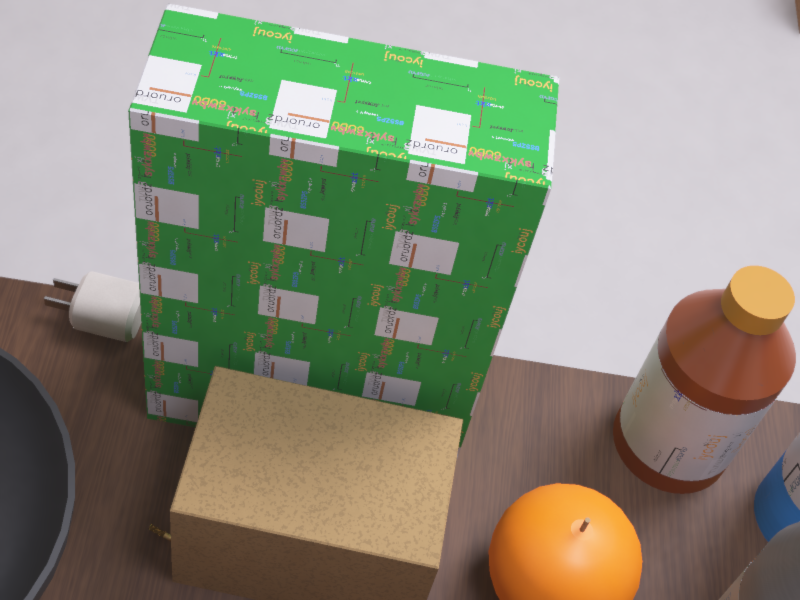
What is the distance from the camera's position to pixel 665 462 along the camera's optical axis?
25.19 inches

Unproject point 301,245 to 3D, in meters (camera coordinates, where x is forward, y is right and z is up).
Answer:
(0.514, -0.040, 0.022)

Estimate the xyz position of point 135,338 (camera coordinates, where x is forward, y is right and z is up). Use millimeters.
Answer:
(672, -142, -21)

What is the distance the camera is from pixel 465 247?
1.646 feet

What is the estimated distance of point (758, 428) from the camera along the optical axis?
691 mm

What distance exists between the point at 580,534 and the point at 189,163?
0.241 metres

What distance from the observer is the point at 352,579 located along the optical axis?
22.00 inches

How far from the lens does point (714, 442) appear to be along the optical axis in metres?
0.616

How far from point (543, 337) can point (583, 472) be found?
0.943 metres

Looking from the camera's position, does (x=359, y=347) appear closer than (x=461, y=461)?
Yes

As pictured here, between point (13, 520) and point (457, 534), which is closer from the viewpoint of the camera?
point (13, 520)

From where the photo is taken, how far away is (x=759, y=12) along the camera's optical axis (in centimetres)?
203.5

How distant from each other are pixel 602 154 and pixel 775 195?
25.4 cm

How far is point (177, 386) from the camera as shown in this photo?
615 mm

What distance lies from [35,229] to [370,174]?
120.7 centimetres

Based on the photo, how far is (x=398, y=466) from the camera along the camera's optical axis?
561 millimetres

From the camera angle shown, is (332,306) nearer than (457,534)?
Yes
